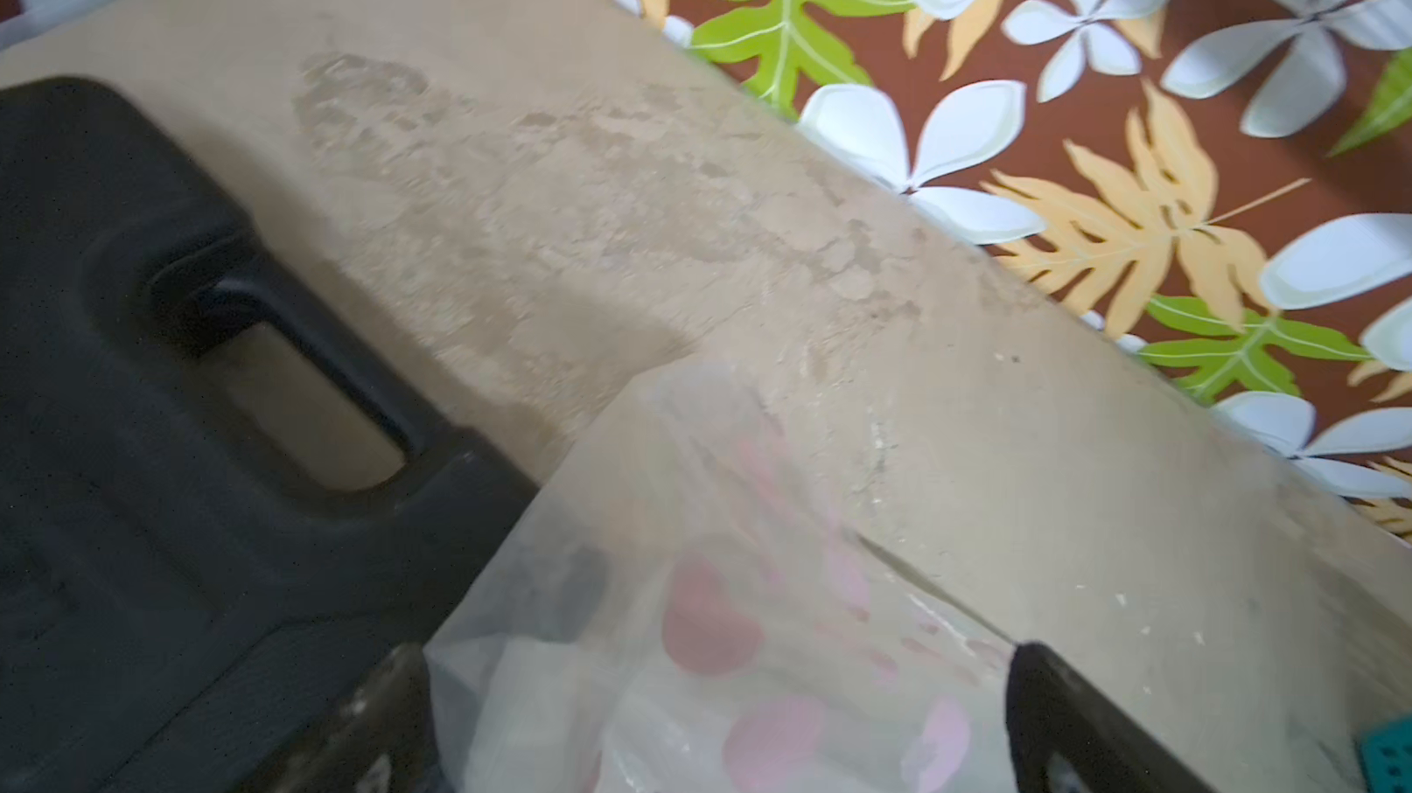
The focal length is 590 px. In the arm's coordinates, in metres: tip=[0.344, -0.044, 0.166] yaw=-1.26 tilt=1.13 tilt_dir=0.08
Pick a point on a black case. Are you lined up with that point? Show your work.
Black case: pixel (144, 597)
Where the gripper would land if lowered straight down: (535, 736)
Error right in the picture ~ -0.105 m
Error up in the picture ~ 0.019 m
Picture right, in the arm's axes = (cos(yaw), sin(yaw)) = (cos(-1.26), sin(-1.26)) = (0.306, -0.952)
Picture up, in the arm's axes = (-sin(yaw), cos(yaw)) = (0.952, 0.306)
Move = error right * picture right + error up * picture up = -0.105 * (0.306, -0.952) + 0.019 * (0.952, 0.306) = (-0.014, 0.106) m
New position = tip + move = (0.344, -0.044) + (-0.014, 0.106) = (0.330, 0.062) m
Distance to move = sqrt((-0.014)**2 + 0.106**2) = 0.107 m
Lined up (within 0.02 m)? 0.107 >= 0.02, so no
